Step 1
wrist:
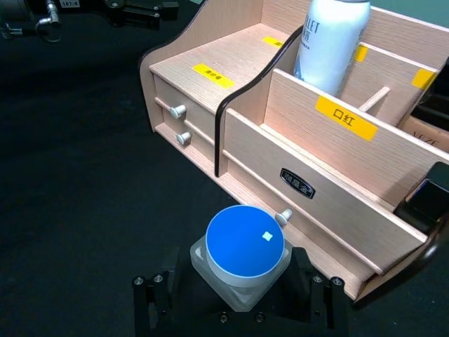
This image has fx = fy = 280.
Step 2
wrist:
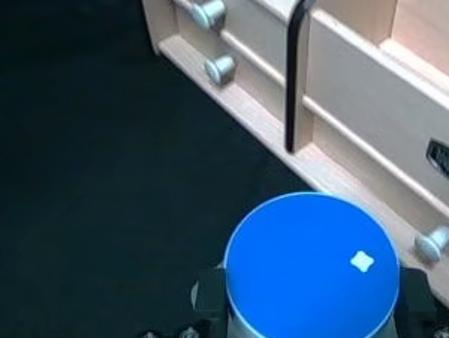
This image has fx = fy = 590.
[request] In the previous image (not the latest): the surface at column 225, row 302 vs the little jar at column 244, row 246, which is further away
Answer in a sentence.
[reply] Of the surface at column 225, row 302 and the little jar at column 244, row 246, the camera is farther from the surface at column 225, row 302.
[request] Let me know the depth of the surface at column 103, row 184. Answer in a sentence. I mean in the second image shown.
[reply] The camera sees the surface at column 103, row 184 at a depth of 28.5 cm.
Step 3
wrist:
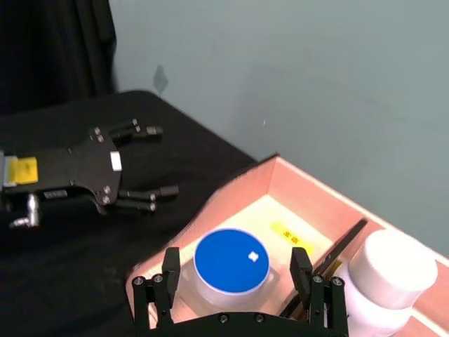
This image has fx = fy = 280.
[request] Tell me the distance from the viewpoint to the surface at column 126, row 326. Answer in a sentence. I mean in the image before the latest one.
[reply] Measured from the camera, the surface at column 126, row 326 is 24.4 cm away.
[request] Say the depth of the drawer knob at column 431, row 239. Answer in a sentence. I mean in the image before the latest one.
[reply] Seen from the camera, the drawer knob at column 431, row 239 lies at a depth of 22.8 cm.
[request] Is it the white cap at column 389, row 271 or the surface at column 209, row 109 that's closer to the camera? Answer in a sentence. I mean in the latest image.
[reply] Checking the white cap at column 389, row 271 against the surface at column 209, row 109, the one with less depth is the white cap at column 389, row 271.
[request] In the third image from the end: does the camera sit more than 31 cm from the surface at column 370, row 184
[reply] No.
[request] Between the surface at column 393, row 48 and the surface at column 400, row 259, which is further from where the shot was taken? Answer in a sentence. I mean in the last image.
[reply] Of the surface at column 400, row 259 and the surface at column 393, row 48, the one sitting further away is the surface at column 393, row 48.
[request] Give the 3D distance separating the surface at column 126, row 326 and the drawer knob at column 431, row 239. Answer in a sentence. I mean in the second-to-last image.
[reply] From the surface at column 126, row 326 to the drawer knob at column 431, row 239 it is 12.5 cm.
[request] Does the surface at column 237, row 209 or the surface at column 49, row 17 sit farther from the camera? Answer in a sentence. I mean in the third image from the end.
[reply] As for the surface at column 237, row 209 and the surface at column 49, row 17, the farther away is the surface at column 49, row 17.
